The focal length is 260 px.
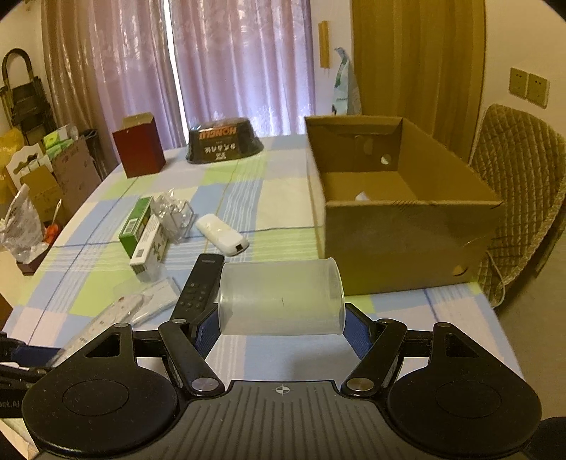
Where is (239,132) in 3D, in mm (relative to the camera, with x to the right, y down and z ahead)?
(-107, -284, 618)

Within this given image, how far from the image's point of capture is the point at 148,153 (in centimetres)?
59.9

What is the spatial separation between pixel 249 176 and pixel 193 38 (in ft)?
4.12

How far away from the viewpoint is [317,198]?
30.3 cm

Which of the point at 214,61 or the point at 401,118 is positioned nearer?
the point at 401,118

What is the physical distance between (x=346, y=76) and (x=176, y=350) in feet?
1.98

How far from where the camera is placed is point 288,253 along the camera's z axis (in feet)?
1.23

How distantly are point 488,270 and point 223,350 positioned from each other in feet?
2.64

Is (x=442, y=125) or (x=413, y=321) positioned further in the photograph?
(x=442, y=125)

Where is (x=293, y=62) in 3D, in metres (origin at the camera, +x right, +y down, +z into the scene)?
(0.060, -1.030, 1.234)

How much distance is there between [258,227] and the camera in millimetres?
425

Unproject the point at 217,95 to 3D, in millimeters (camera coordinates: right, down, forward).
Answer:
(-393, -903, 1377)

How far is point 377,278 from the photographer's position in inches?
11.22

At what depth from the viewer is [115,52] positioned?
1.05m

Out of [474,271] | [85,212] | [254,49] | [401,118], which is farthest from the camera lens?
[254,49]

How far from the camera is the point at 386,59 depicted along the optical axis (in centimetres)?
59.5

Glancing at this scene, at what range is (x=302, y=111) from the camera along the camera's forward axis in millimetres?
1436

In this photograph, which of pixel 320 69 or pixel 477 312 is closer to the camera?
pixel 477 312

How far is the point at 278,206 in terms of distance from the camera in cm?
46.7

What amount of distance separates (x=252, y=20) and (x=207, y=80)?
0.45 metres

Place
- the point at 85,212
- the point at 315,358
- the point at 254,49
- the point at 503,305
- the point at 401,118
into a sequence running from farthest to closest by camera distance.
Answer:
the point at 254,49 → the point at 503,305 → the point at 85,212 → the point at 401,118 → the point at 315,358

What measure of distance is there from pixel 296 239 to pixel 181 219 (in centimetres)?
19.0

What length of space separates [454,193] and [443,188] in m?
0.04
